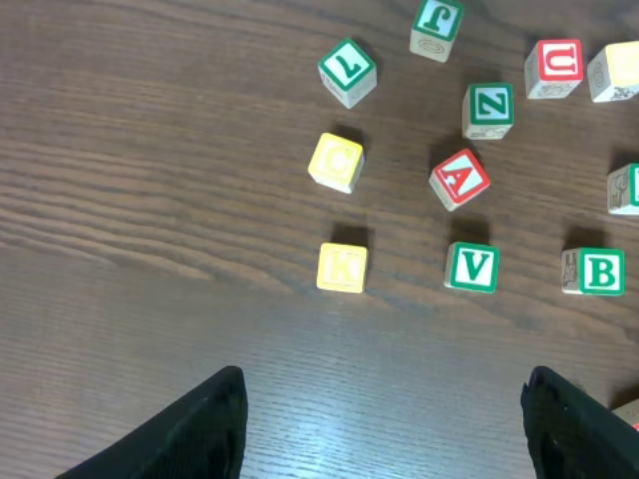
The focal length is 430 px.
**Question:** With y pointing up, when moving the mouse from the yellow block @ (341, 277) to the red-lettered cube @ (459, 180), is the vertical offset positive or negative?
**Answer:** positive

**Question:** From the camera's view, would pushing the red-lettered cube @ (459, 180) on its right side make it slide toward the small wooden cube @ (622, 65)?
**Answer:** no

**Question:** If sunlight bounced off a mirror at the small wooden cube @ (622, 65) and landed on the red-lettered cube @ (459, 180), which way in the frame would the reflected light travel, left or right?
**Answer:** left

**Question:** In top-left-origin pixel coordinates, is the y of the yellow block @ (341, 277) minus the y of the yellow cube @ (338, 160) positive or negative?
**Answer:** positive

